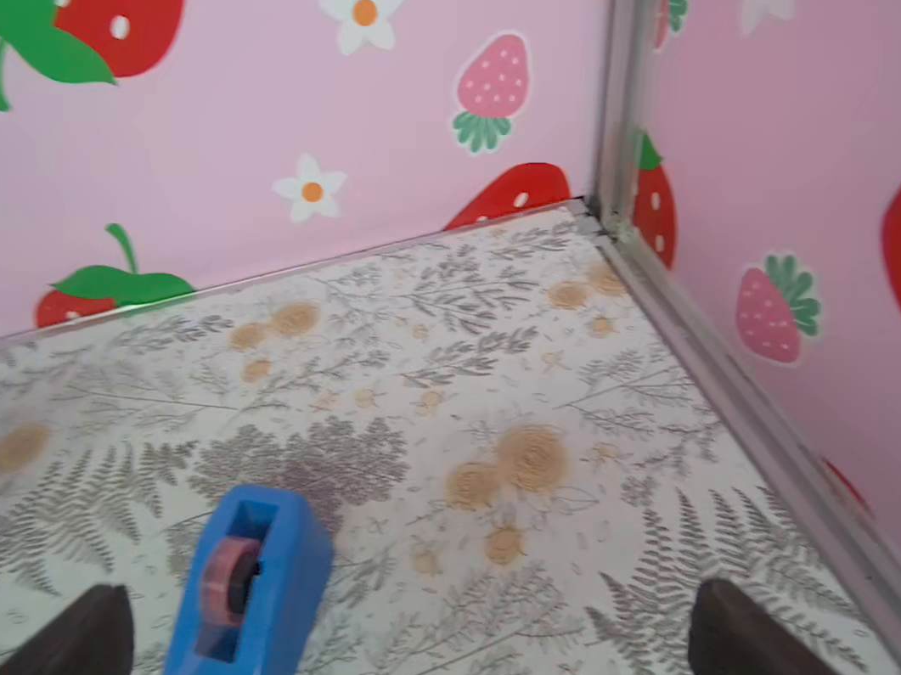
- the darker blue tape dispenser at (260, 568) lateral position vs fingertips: left: 7.5 cm
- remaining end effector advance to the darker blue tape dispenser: 13.5 cm
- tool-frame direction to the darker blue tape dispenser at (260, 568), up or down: down
